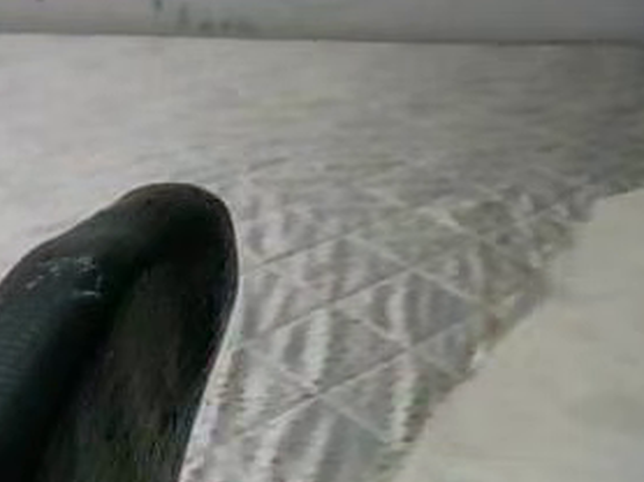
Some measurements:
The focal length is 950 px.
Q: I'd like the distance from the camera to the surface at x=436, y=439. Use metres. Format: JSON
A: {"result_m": 0.521}
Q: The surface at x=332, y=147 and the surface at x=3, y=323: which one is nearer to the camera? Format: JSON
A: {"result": "surface at x=3, y=323"}
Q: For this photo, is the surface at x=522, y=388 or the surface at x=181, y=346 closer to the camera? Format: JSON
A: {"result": "surface at x=181, y=346"}
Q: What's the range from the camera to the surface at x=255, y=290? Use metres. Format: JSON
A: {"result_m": 0.872}
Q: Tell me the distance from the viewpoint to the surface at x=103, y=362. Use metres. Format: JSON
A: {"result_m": 0.073}
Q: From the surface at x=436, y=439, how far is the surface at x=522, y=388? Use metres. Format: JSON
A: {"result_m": 0.055}
